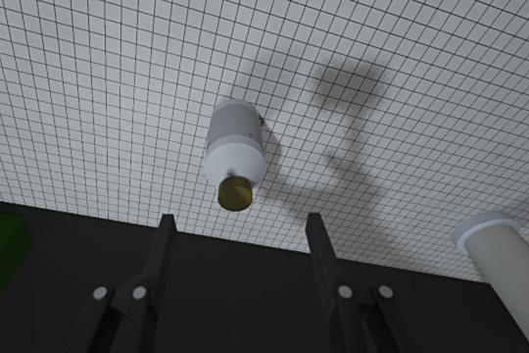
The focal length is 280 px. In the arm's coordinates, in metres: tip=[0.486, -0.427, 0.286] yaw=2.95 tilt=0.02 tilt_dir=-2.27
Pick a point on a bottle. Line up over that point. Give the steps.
Bottle: at (235, 153)
Where the gripper would land: (237, 75)
Offset right in the image: about -0.003 m
Offset up in the image: about -0.032 m
Image right, in the arm's axes = (cos(yaw), sin(yaw)) = (cos(2.95), sin(2.95)) = (-0.982, 0.190)
Image up, in the arm's axes = (-sin(yaw), cos(yaw)) = (-0.190, -0.982)
Move = offset right * image right + offset up * image up = -0.003 * (-0.982, 0.190) + (-0.032) * (-0.190, -0.982) = (0.009, 0.031) m
Goal = tip + move = (0.486, -0.427) + (0.009, 0.031) = (0.495, -0.396) m
Length of the move = sqrt(0.009^2 + 0.031^2) = 0.032 m
Lined up before moving (within 0.02 m)? 0.032 >= 0.02, so no
